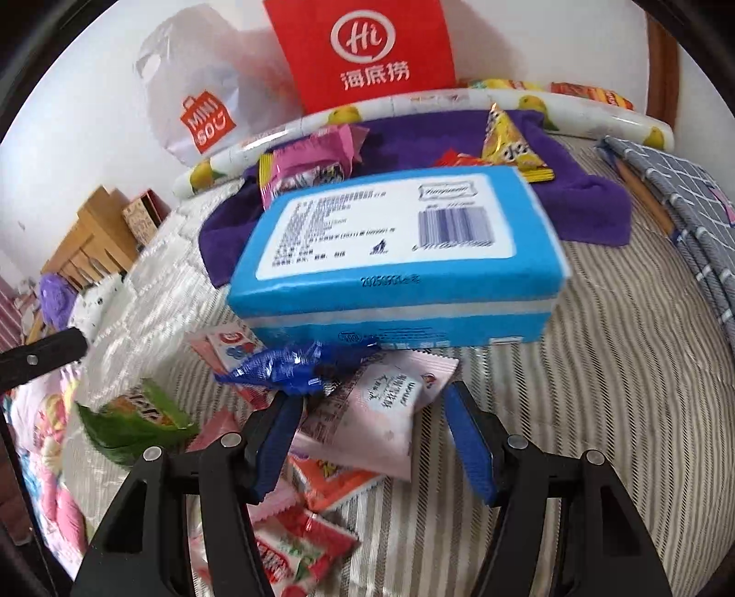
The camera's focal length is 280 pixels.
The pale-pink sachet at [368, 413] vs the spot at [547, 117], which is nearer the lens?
the pale-pink sachet at [368, 413]

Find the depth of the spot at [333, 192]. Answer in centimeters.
15.0 cm

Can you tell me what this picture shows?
A black gripper with blue pads reaches toward a pile of small wrapped snacks in front of a blue and white package, with a purple cloth and shopping bags behind it.

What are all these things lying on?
They are lying on a striped, light-coloured fabric surface that looks like a bed or mattress.

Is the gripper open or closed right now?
It's open.

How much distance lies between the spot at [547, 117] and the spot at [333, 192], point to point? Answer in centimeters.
32.6 cm

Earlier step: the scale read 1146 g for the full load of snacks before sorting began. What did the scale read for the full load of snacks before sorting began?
1146 g

